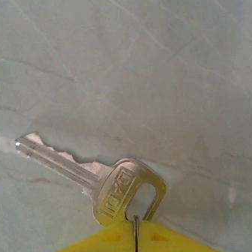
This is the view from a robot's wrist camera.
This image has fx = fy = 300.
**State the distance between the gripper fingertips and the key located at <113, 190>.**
18 mm

